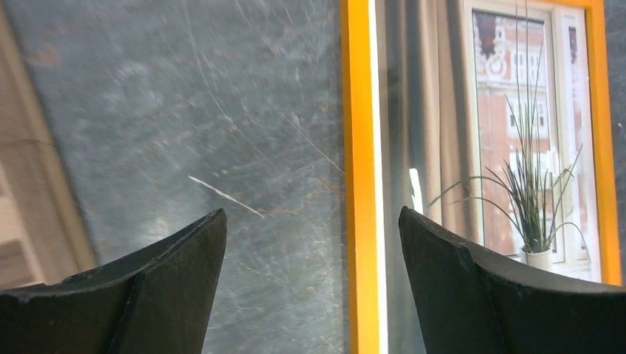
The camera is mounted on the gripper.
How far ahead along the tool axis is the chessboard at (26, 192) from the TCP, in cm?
Approx. 4.3 cm.
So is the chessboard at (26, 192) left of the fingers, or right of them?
Confirmed: left.
